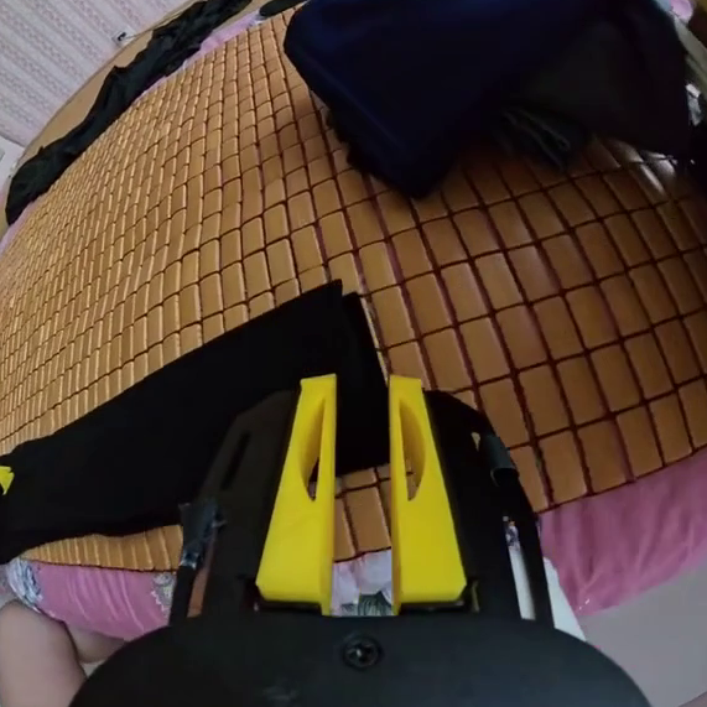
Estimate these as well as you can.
The distance from the camera to the point at (282, 505) is three inches.
A string stretched from the point at (580, 484) to the point at (329, 79) would measure twelve inches.
The point at (73, 221) sits seventeen inches from the camera.
In camera coordinates, the point at (625, 463) has a depth of five inches.
Looking through the camera, the point at (79, 575) is about ten inches away.
The photo places the point at (329, 79) at a depth of eight inches.
A straight line from the point at (282, 505) to the point at (73, 221) would be twenty-five inches long.
The point at (388, 147) has a depth from the camera of eight inches.
